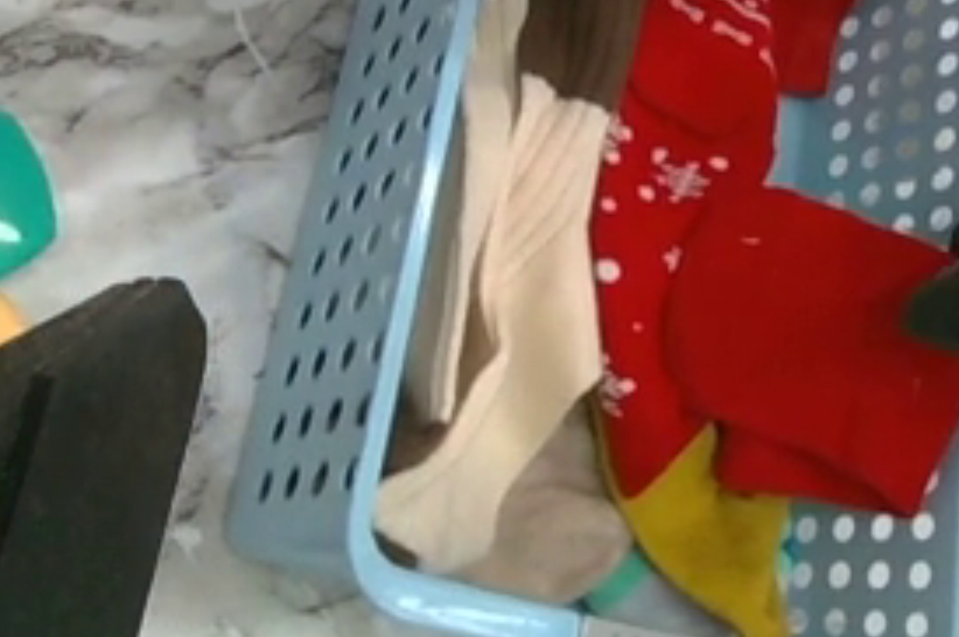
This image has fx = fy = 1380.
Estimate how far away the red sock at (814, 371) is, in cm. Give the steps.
Real span: about 8.7 cm
Opposite edges: (798, 496), (836, 212)
Span in the image = sqrt((836 - 798)^2 + (496 - 212)^2) = 287 px
Distance from the camera = focal length * real span / span in the image = 1380 * 8.7 / 287 = 41.8 cm
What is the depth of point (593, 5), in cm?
40.2
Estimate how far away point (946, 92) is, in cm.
48.9
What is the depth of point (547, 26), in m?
0.40
